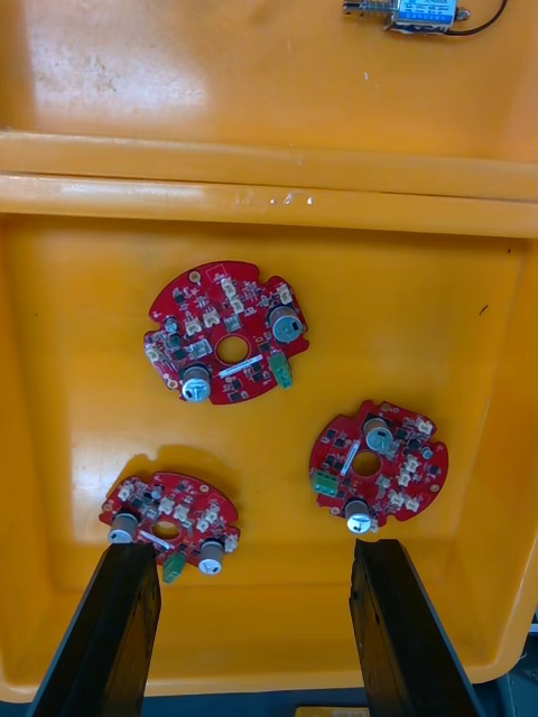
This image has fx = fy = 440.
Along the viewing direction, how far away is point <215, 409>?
11.0 in

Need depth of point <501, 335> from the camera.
10.9 in

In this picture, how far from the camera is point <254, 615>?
12.3 in

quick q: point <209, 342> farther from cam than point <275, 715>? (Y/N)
N

